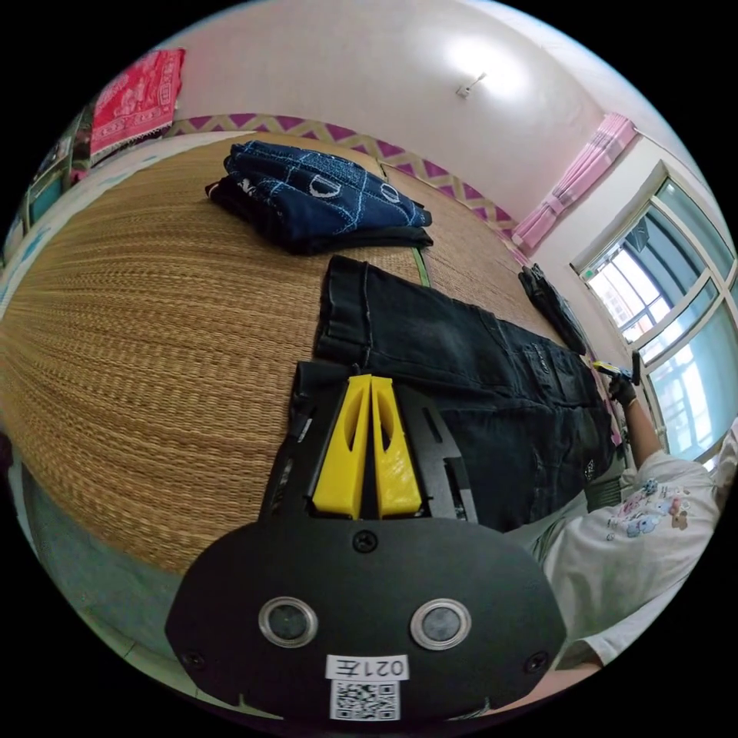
Give the range difference of the surface at 512,205 relative to the surface at 340,219. I need it in centimetres.
Answer:
136.4
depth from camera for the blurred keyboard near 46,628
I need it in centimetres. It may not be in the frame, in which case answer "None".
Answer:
None
I'm trying to figure out how much farther back the surface at 550,350 is than the black jeans near 476,368. Any idea in centimetres? It may not be in the frame, in which case answer "None".
Answer:
24.6
How far away does the surface at 527,367 sit from the point where this was shot in centimetres?
Answer:
42.3
